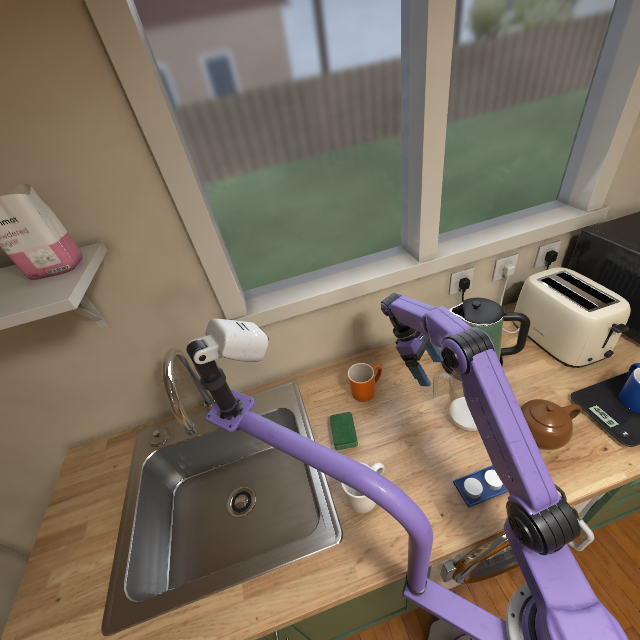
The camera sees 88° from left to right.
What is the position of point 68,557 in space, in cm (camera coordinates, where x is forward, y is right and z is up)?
(80.5, -61.6, -58.1)

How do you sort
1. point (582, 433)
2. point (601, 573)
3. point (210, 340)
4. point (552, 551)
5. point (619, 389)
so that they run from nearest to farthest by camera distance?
point (210, 340)
point (552, 551)
point (582, 433)
point (619, 389)
point (601, 573)

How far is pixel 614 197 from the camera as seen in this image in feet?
3.529

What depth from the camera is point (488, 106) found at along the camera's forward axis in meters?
3.283

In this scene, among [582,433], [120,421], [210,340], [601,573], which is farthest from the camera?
[601,573]

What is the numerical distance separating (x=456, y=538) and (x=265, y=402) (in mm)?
626

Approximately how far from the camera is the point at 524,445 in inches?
20.28

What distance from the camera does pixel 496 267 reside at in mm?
1101

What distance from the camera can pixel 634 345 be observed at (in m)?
1.010

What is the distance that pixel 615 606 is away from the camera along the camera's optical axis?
4.026 ft

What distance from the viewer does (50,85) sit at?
0.564 m

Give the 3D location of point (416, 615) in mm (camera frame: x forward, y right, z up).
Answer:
(1295, 380, -1164)

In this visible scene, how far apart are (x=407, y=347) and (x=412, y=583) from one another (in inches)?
18.07

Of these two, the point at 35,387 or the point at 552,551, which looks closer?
the point at 552,551

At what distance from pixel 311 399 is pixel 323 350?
6.66 inches

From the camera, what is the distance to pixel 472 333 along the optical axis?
554mm

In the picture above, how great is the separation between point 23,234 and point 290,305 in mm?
577

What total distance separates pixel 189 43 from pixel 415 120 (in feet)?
8.345

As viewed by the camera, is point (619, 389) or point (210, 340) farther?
point (619, 389)

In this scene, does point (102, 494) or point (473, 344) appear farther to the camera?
point (102, 494)

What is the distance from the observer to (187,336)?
935 mm

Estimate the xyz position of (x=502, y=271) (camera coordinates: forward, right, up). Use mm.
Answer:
(1120, 621, 165)

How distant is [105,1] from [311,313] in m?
0.755
